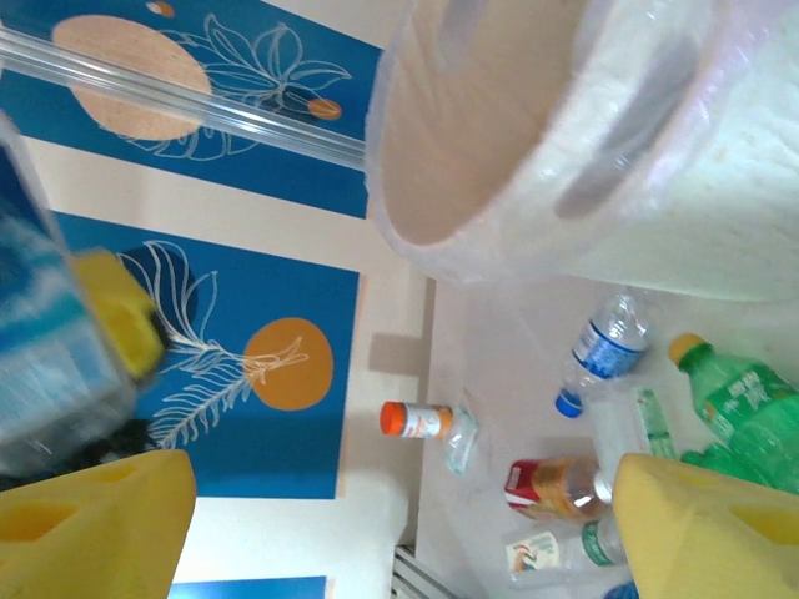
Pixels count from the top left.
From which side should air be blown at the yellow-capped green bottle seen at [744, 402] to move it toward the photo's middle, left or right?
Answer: right
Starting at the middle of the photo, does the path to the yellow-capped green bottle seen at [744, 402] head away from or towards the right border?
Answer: towards
